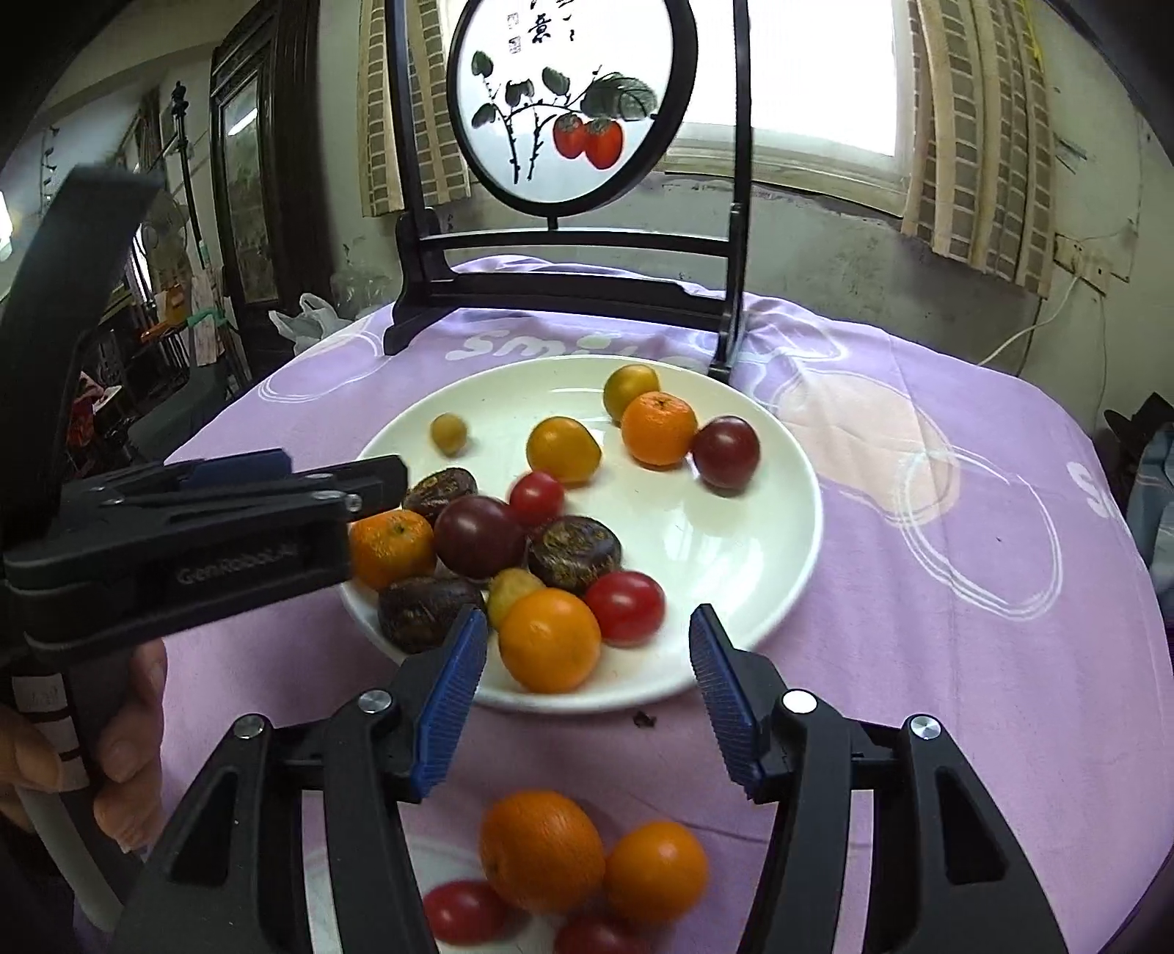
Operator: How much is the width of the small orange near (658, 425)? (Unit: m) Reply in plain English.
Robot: The breadth of the small orange near (658, 425) is about 0.042 m.
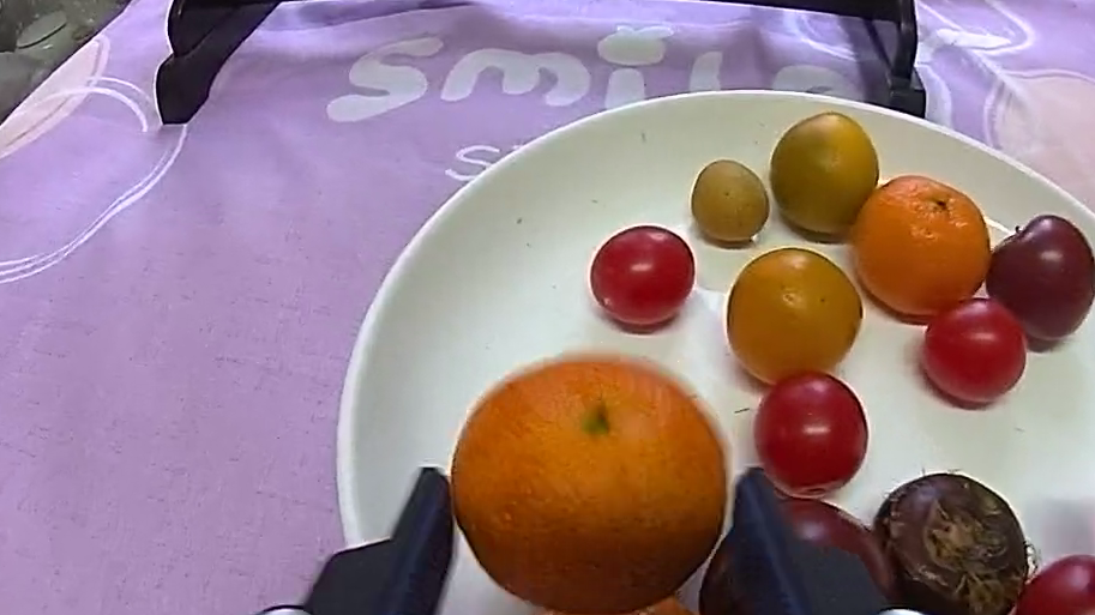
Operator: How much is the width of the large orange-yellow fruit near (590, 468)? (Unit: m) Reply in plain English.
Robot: The breadth of the large orange-yellow fruit near (590, 468) is about 0.040 m.
